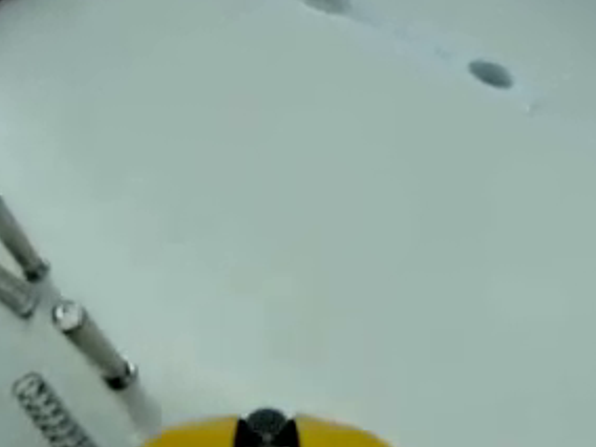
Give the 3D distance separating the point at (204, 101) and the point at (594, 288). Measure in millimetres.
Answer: Straight line: 273 millimetres.
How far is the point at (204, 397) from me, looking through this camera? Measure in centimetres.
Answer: It's roughly 16.7 centimetres from the lens.
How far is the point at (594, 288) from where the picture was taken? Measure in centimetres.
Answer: The depth is 20.6 centimetres.
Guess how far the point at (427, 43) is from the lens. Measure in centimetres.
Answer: Its depth is about 36.0 centimetres.
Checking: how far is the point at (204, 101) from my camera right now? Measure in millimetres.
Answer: Approximately 287 millimetres.
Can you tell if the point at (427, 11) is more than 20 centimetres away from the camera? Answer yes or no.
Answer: yes
